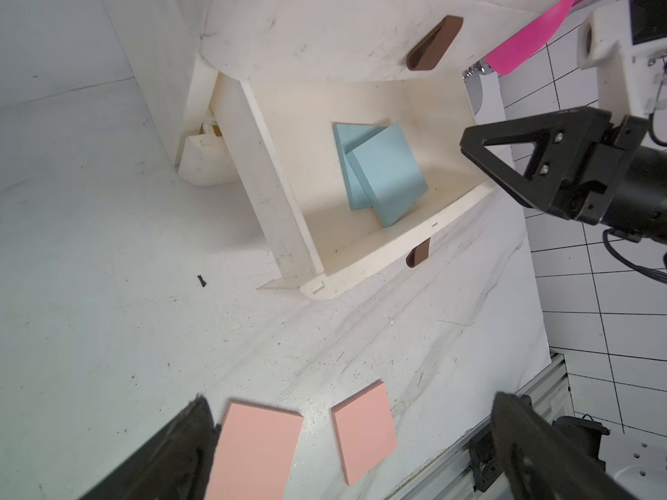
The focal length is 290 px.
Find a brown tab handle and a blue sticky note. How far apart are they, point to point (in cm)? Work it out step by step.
Brown tab handle: at (425, 54), depth ≈ 19.8 cm
Blue sticky note: at (382, 161), depth ≈ 26.8 cm
Offset in the image plane ≈ 5.4 cm
Depth offset = 26.8 - 19.8 = 7.0 cm
Straight-line distance = √(offset in the image plane² + depth offset²) = √(5.4² + 7.0²) = 8.8 cm
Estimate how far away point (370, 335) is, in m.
0.373
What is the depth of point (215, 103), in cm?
18.0
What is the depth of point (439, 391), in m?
0.435
